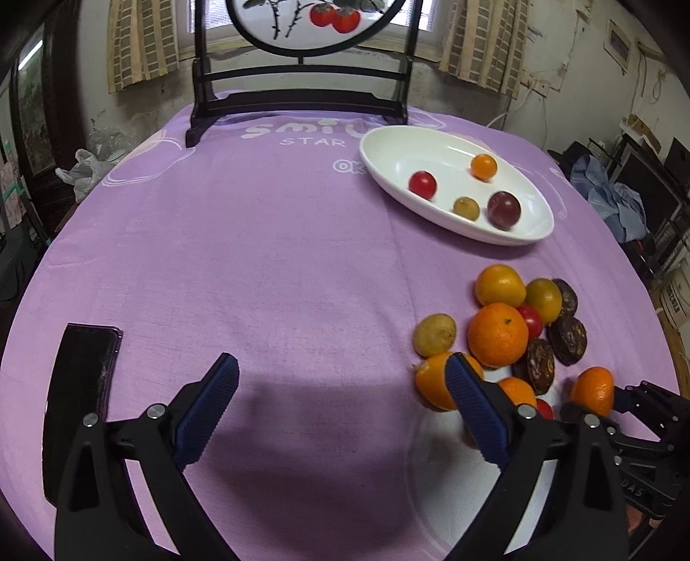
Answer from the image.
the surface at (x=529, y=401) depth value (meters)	0.11
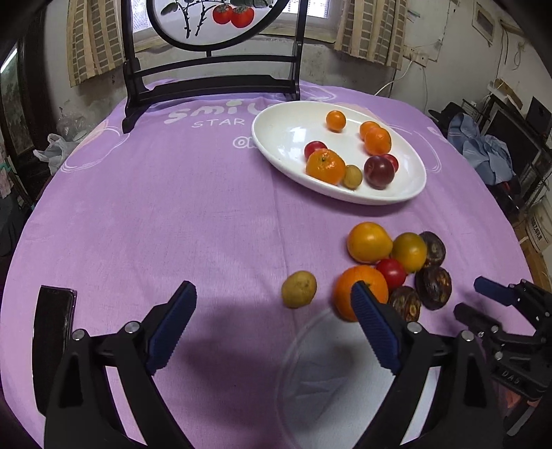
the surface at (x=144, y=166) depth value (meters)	0.25
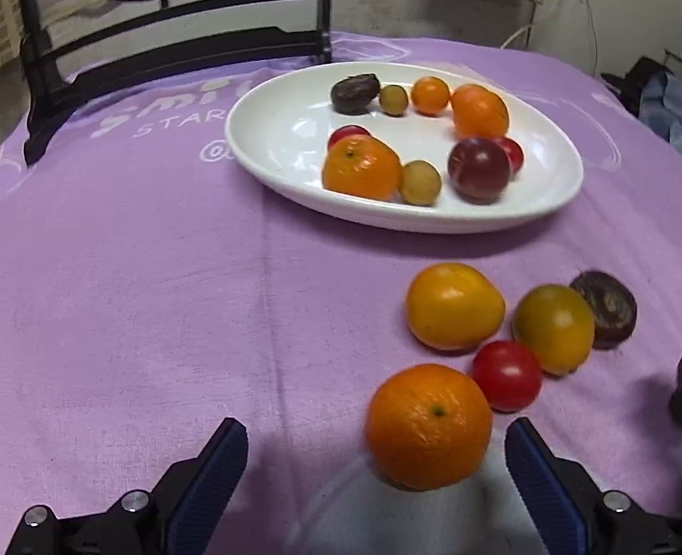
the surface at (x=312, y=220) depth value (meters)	0.22
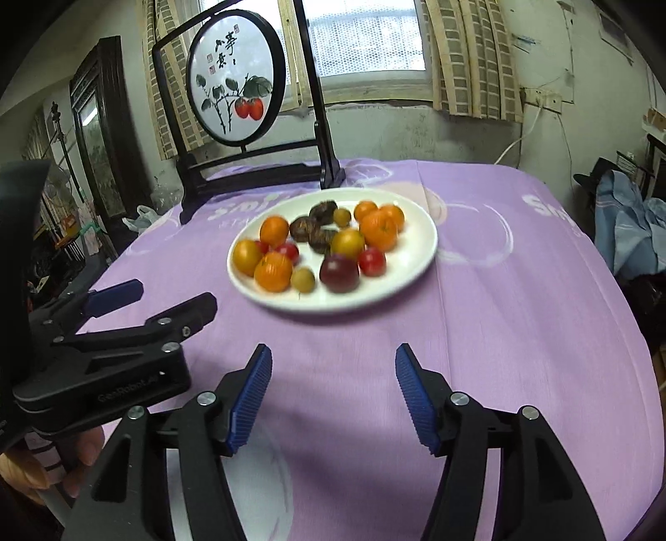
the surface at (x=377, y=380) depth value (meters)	0.19
